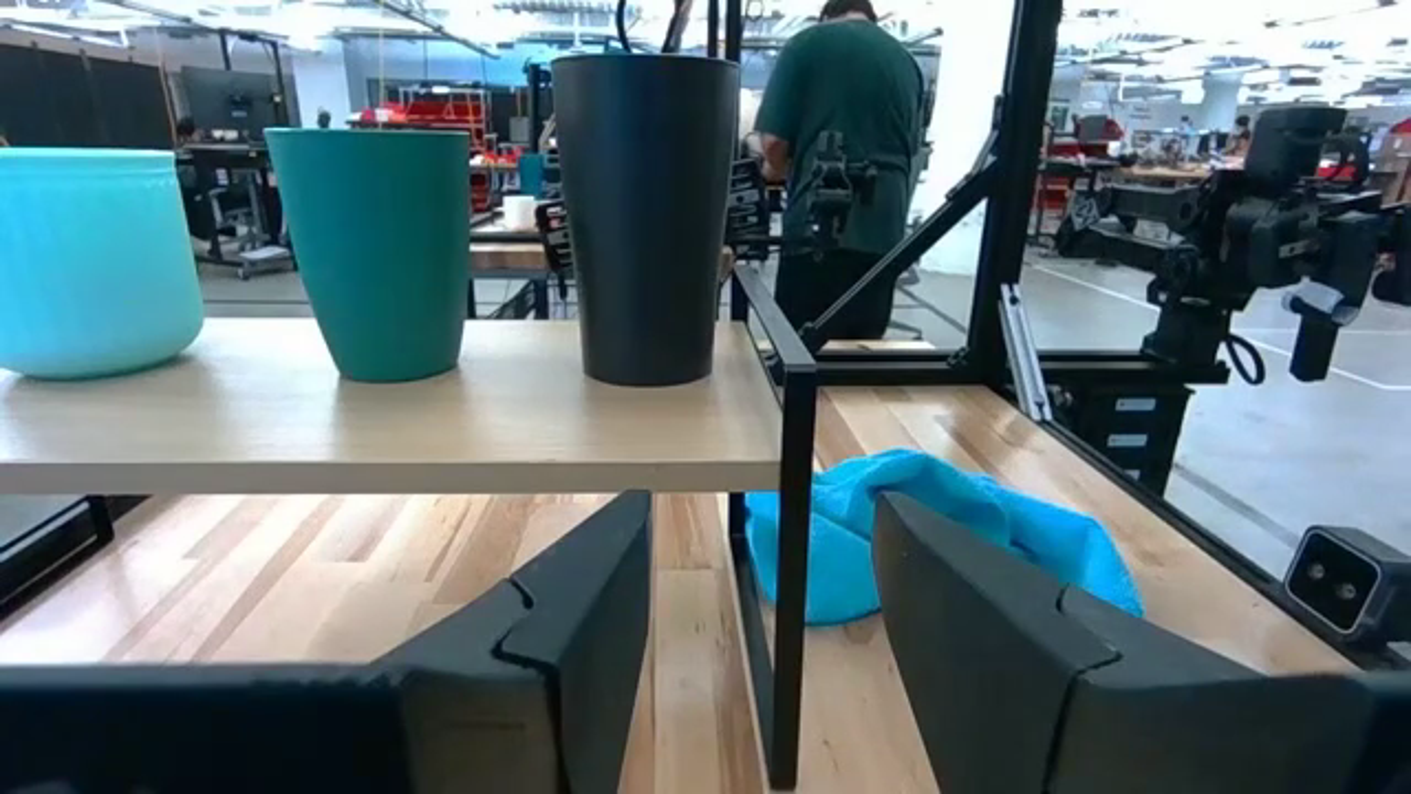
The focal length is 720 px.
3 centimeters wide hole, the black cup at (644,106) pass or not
no
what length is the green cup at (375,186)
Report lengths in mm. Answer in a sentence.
Tip to tip, the green cup at (375,186) measures about 100 millimeters.
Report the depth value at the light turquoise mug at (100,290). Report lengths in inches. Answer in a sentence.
The camera sees the light turquoise mug at (100,290) at a depth of 11.2 inches.
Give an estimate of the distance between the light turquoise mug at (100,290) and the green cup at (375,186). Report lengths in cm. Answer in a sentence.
The distance separating the light turquoise mug at (100,290) and the green cup at (375,186) is roughly 12.6 centimeters.
